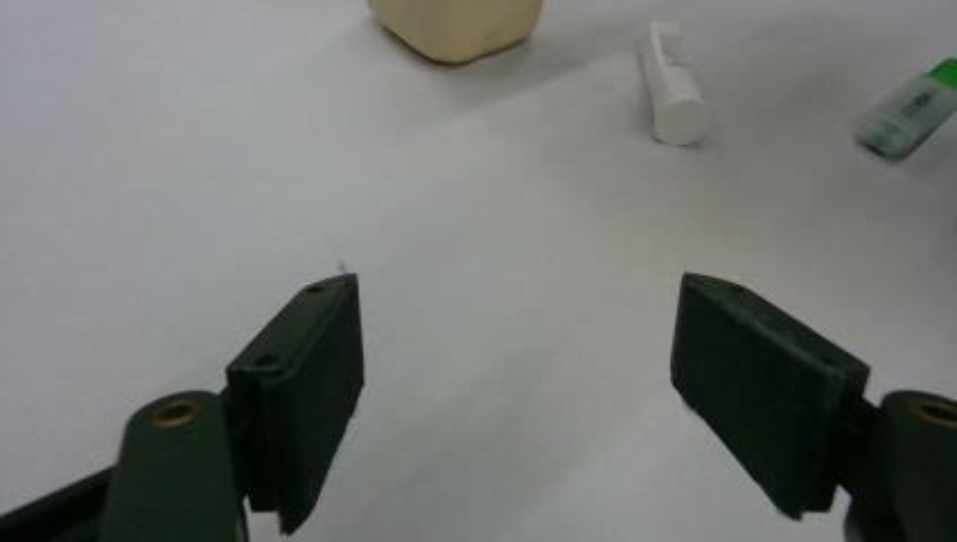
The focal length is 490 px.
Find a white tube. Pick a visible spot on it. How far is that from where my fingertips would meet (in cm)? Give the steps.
Where the fingertips would meet: at (520, 303), depth ≈ 11.4 cm
White tube: at (680, 107), depth ≈ 23.7 cm
Ahead = object depth - fingertip depth = 23.7 - 11.4 = 12.3 cm
Right of the fingertips ≈ 8.8 cm
Down from the fingertips ≈ -8.7 cm
Distance = √(ahead² + right² + down²) = √(12.3² + 8.8² + (-8.7)²) = 17.4 cm
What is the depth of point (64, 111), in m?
0.222
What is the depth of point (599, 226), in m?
0.213
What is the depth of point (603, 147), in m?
0.247
